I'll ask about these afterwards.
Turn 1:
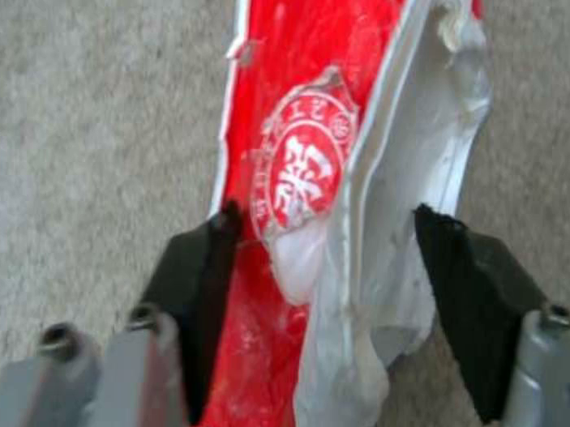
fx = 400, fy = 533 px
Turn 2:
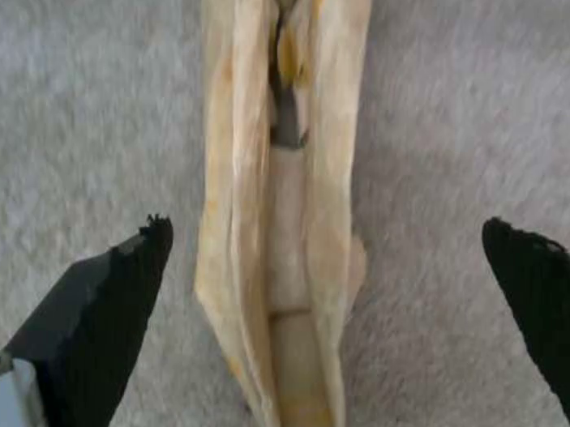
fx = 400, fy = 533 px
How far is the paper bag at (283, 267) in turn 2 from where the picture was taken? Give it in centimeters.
15.9 cm.
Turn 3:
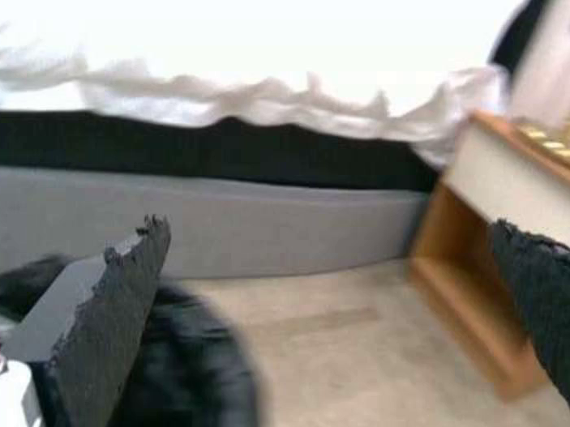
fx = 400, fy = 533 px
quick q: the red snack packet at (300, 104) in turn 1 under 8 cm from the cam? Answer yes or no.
No.
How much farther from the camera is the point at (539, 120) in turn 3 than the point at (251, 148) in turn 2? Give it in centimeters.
100.9 cm.
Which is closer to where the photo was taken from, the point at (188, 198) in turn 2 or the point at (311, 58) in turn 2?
The point at (311, 58) in turn 2.
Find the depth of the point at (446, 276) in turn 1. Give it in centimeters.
11.0 cm.
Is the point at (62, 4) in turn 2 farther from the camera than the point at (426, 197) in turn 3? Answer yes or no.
No.
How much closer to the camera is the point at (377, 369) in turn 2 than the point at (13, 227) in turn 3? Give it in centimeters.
52.8 cm.
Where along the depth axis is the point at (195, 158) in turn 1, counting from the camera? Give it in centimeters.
16.9 cm.
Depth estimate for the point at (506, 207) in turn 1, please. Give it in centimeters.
13.8 cm.
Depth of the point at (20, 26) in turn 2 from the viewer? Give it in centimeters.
22.0 cm.
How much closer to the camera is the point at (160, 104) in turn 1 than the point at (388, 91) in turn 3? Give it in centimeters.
65.9 cm.
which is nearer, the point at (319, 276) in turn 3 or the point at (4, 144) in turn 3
The point at (4, 144) in turn 3.
